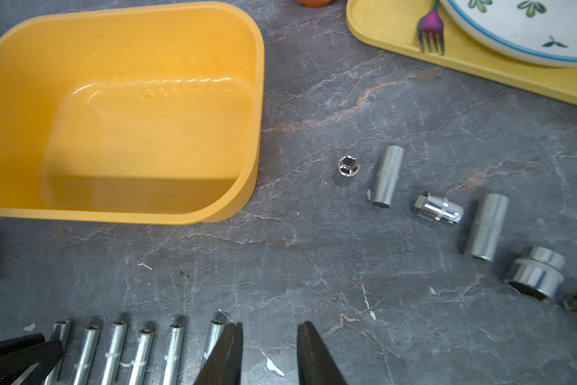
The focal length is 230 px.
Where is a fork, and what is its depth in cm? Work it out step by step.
Position in the image: (431, 24)
Endpoints: (417, 28), (443, 27)
Span in the image = sqrt((443 - 417)^2 + (28 - 27)^2) = 26 px
Real span: about 2.4 cm
Depth = focal length * real span / span in the image = 230 * 2.4 / 26 = 21.2 cm
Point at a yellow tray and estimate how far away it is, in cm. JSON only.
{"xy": [383, 21], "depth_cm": 22.8}
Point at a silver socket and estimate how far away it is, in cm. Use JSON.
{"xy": [113, 355], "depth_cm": 18.4}
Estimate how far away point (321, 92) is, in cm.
22.4
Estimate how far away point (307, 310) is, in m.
0.183
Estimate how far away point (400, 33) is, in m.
0.223
